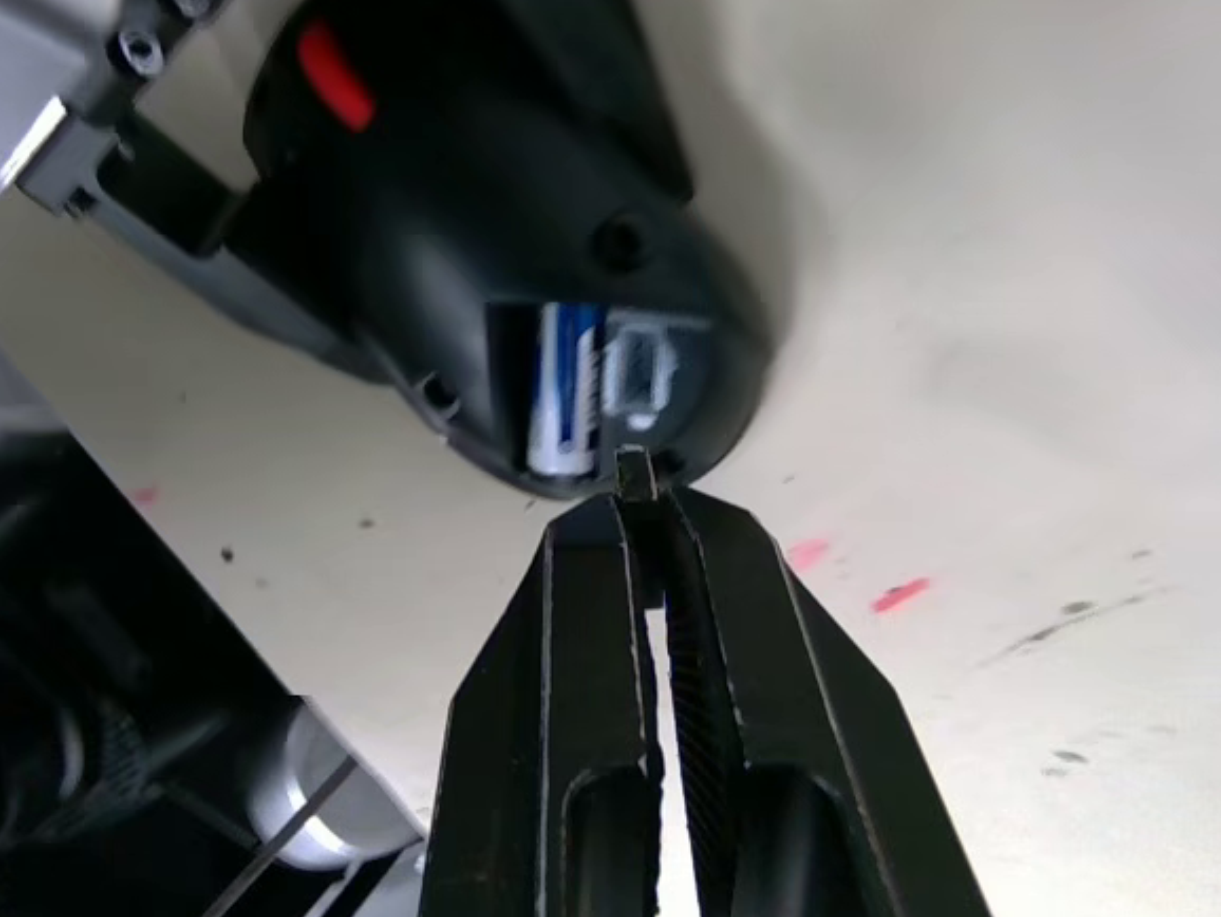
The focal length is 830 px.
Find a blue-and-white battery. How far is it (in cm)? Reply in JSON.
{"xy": [565, 419], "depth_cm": 14.6}
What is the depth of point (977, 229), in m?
0.133
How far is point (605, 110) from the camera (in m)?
0.126
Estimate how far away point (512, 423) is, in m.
0.147
